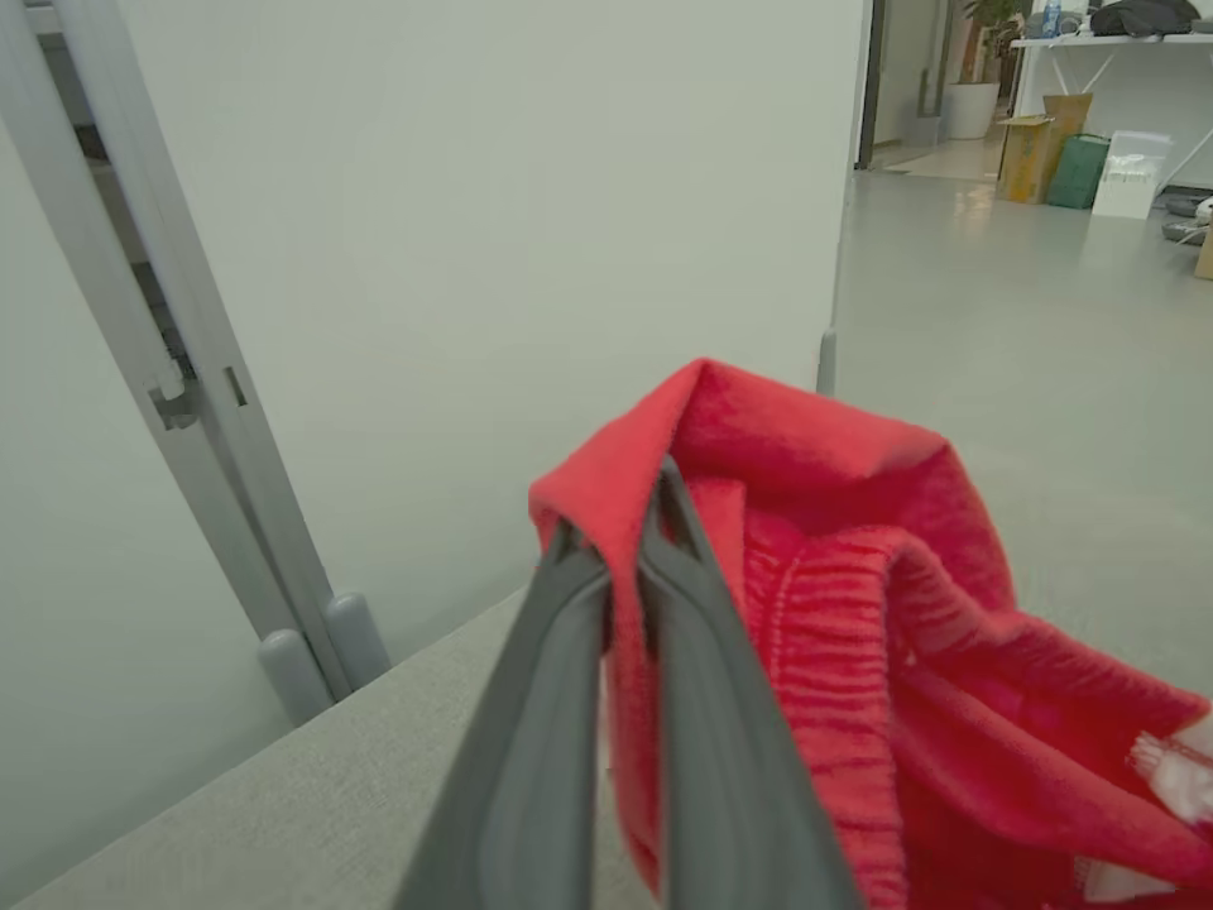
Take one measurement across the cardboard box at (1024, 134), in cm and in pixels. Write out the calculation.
Physical size ≈ 29.4 cm
Edges: (1001, 122), (1059, 153)
Apparent size = √((1059 − 1001)² + (153 − 122)²) = 66 px
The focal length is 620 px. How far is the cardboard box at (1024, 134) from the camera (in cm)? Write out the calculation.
Depth = focal length × physical size ÷ apparent size = 620 × 29.4 ÷ 66 = 276.2 cm
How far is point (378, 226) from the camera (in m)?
0.535
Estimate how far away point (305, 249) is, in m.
0.501
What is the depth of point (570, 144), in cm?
63.9
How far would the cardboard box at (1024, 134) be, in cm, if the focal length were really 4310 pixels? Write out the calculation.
Depth = focal length × physical size ÷ apparent size = 4310 × 29.4 ÷ 66 = 1919.9 cm
